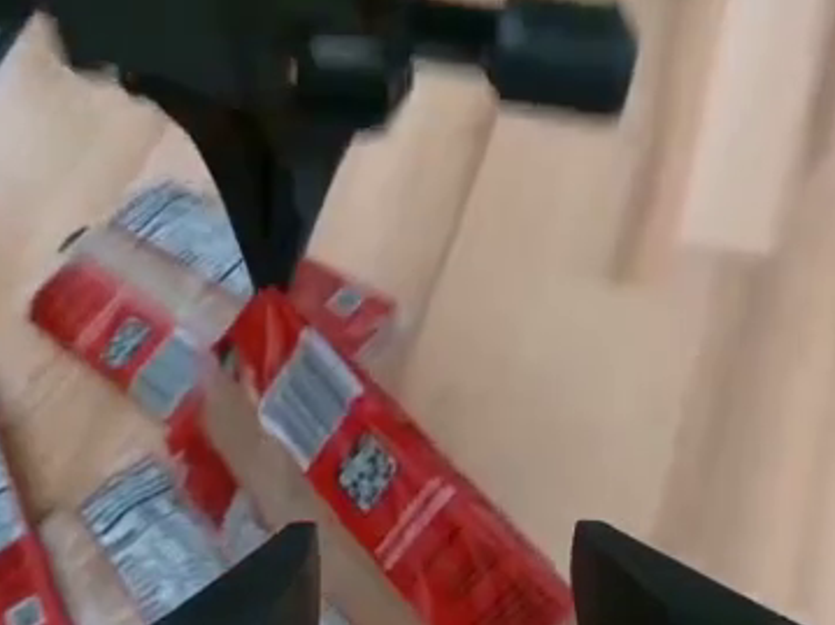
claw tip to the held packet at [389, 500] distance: 0.113 m
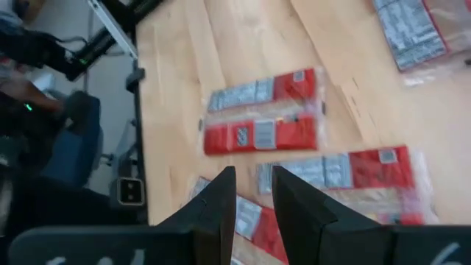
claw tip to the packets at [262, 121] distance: 0.200 m
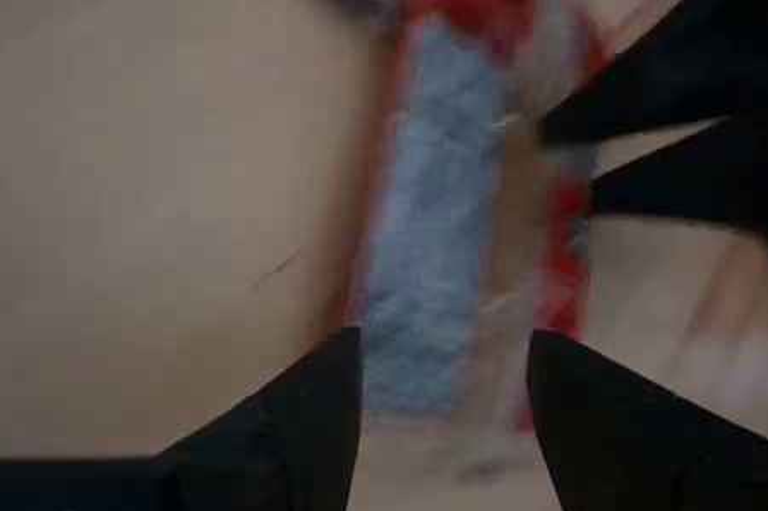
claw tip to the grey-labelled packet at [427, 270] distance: 0.044 m
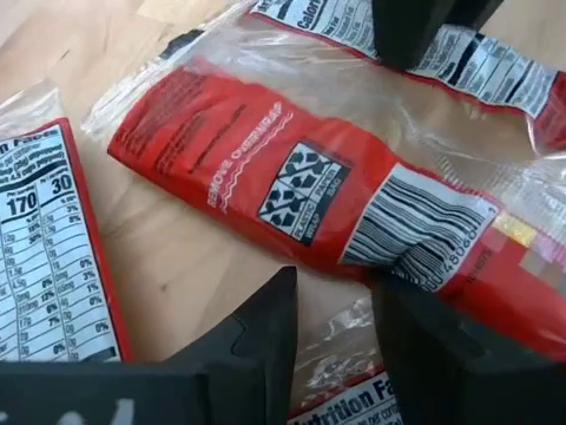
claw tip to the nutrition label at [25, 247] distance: 0.090 m
